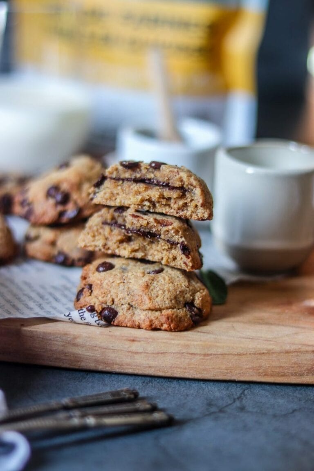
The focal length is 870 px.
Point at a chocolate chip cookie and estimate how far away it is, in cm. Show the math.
Position in the image: (142, 294)
Edge pixels: (80, 284), (211, 306)
Apparent size = sqrt((211 - 80)**2 + (306 - 284)**2) = 133 px
Physical size ~ 6.8 cm
Distance from the camera = focal length * physical size / apparent size = 870 * 6.8 / 133 = 44.5 cm
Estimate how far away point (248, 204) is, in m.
0.506
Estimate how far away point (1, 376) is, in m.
0.432
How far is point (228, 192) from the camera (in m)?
0.514
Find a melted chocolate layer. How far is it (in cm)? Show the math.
Position in the image: (139, 232)
Edge pixels: (102, 220), (178, 243)
Apparent size = sqrt((178 - 102)**2 + (243 - 220)**2) = 79 px
Physical size ~ 4.1 cm
Distance from the camera = focal length * physical size / apparent size = 870 * 4.1 / 79 = 45.2 cm
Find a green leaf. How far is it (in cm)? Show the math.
Position in the image: (214, 286)
Edge pixels: (202, 270), (224, 302)
Apparent size = sqrt((224 - 202)**2 + (302 - 270)**2) = 39 px
Physical size ~ 2.2 cm
Distance from the camera = focal length * physical size / apparent size = 870 * 2.2 / 39 = 49.1 cm
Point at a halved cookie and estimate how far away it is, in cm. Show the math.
Position in the image: (143, 237)
Edge pixels: (86, 226), (199, 247)
Apparent size = sqrt((199 - 86)**2 + (247 - 226)**2) = 115 px
Physical size ~ 6.0 cm
Distance from the camera = focal length * physical size / apparent size = 870 * 6.0 / 115 = 45.4 cm
